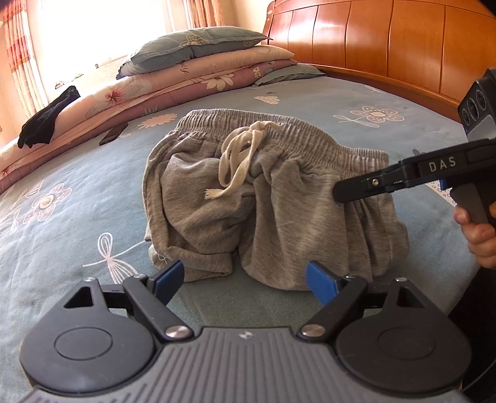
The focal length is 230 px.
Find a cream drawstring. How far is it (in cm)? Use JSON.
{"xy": [254, 135], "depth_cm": 20.3}
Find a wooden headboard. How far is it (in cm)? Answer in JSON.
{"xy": [386, 49], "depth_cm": 65.8}
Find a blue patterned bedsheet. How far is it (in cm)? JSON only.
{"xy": [73, 221], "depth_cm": 34.8}
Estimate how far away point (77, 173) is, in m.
0.527
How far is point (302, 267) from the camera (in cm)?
19.1
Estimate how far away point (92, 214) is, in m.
0.354
